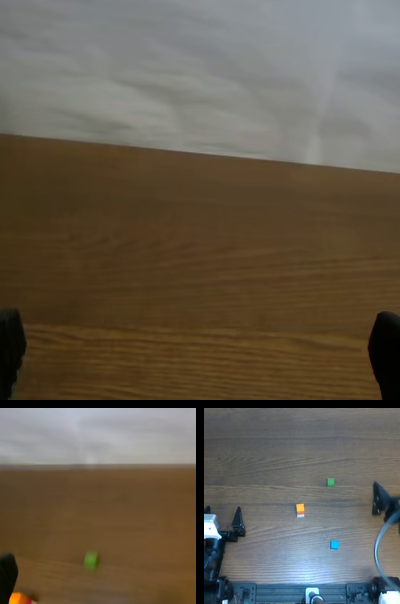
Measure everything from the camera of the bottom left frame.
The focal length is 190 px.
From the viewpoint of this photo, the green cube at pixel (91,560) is 463 mm away.
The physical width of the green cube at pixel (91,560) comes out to 38 mm.
